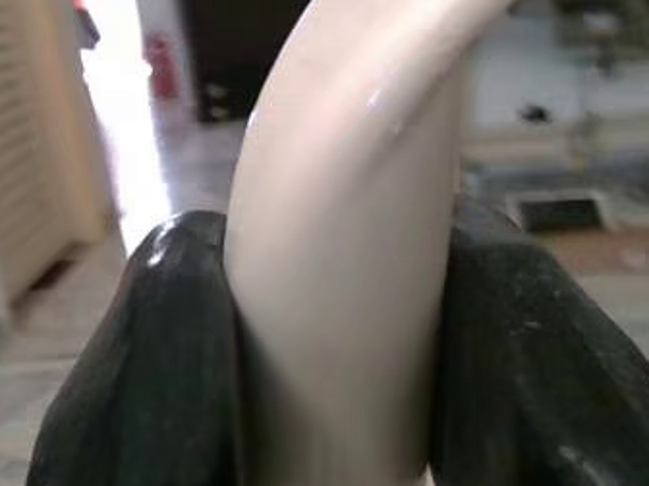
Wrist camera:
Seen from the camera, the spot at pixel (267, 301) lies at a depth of 0.070 m.
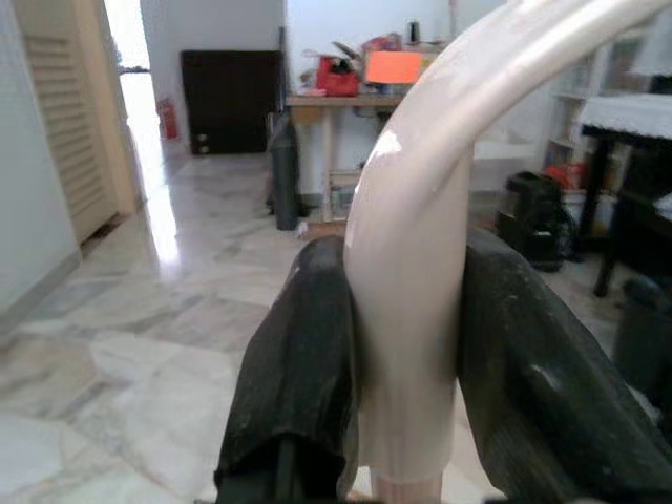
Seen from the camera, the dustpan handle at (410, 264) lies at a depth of 0.067 m.
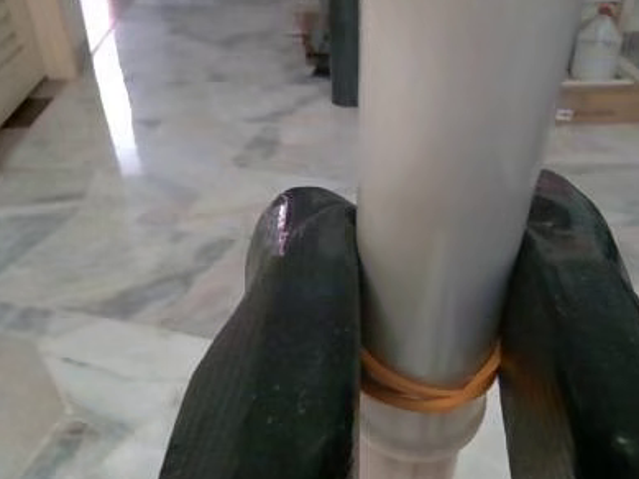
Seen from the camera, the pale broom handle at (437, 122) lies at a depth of 0.066 m.
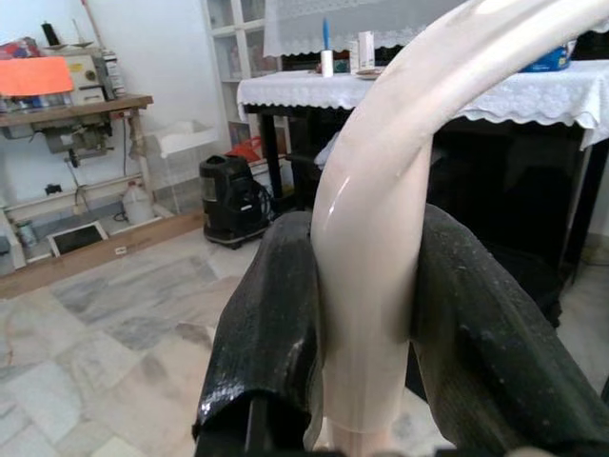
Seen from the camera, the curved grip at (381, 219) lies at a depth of 0.065 m.
